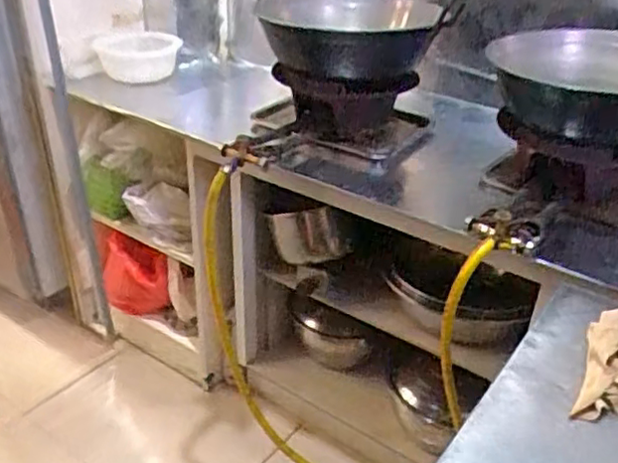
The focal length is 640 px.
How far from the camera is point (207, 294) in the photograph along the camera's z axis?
64.63 inches

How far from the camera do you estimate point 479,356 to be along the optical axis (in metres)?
1.306

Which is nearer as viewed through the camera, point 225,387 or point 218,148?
point 218,148

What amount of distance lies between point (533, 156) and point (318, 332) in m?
0.698

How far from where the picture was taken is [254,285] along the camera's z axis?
5.175 feet

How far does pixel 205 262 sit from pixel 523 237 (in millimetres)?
841

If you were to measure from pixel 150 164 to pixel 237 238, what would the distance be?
260 mm

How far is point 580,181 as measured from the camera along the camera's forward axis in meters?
1.140

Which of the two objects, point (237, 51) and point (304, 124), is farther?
point (237, 51)

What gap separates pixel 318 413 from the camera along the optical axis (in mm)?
1626

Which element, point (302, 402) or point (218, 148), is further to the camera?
point (302, 402)

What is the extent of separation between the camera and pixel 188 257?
160.4 centimetres

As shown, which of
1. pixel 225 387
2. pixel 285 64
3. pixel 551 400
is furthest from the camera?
pixel 225 387

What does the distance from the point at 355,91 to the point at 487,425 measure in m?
0.750

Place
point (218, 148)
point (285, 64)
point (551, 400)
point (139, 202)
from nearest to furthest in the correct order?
point (551, 400), point (218, 148), point (285, 64), point (139, 202)

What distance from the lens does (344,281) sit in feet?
4.661

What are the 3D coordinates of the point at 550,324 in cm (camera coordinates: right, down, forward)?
(31.7, 12.2, 83.5)

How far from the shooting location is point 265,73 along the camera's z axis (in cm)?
155.4

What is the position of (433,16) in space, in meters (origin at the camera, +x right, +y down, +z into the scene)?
(0.267, -0.460, 1.399)

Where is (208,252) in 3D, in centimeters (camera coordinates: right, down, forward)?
(-24.6, 5.3, 157.1)

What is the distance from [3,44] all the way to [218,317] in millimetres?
853

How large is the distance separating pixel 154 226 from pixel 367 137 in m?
0.569

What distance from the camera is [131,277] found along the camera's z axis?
1.700 m
